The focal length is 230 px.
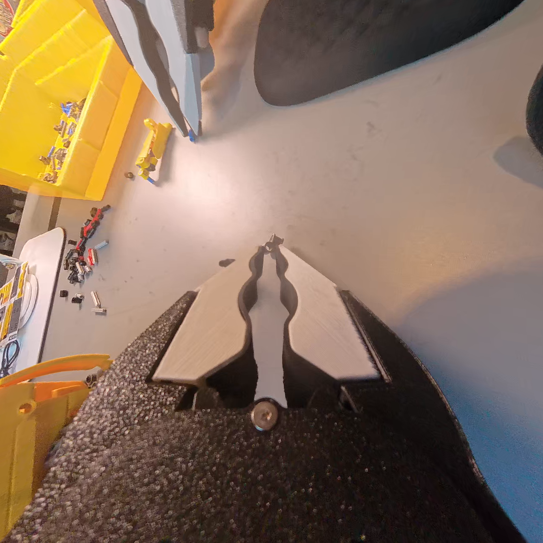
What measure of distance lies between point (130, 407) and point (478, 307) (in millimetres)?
145

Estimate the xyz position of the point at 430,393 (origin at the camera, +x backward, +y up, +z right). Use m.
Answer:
(-0.060, -0.032, 0.042)

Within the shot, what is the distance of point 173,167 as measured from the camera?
25.2 cm

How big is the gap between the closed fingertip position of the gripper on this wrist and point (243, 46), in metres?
0.234

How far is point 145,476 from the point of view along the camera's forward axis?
4.3 cm

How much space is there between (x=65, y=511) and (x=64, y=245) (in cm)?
42.0

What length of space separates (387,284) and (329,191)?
0.241 ft

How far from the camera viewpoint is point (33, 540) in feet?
0.127

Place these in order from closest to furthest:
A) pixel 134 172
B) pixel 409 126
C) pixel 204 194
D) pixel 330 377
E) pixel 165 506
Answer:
pixel 165 506, pixel 330 377, pixel 409 126, pixel 204 194, pixel 134 172

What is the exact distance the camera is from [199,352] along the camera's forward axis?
2.79 inches

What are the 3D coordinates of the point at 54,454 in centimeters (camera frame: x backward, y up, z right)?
(-11.6, -9.4, -11.1)

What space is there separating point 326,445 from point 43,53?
1.878 feet

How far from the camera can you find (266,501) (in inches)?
1.59

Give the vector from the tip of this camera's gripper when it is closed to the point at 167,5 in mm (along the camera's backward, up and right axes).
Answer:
(-14, 180, -76)

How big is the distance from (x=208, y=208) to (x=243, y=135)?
2.91 inches

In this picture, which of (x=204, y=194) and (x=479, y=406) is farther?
(x=204, y=194)

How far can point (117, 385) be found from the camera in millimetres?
62

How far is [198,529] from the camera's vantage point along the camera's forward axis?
0.038 metres

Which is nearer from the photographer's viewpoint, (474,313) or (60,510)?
(60,510)

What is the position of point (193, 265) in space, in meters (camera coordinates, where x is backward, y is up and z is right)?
(-0.207, 0.006, -0.071)

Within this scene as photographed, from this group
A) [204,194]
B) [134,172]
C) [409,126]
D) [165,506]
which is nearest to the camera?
[165,506]

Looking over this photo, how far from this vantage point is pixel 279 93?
0.185 meters

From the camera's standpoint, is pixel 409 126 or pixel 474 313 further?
pixel 409 126

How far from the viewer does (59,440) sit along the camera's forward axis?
0.121 meters

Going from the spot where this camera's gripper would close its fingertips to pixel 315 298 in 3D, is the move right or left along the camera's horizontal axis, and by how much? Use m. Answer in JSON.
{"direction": "right", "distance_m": 0.018}

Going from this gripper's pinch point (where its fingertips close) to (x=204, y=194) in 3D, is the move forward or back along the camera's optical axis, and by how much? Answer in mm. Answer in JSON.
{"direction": "forward", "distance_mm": 66}

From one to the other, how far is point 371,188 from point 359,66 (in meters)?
0.086
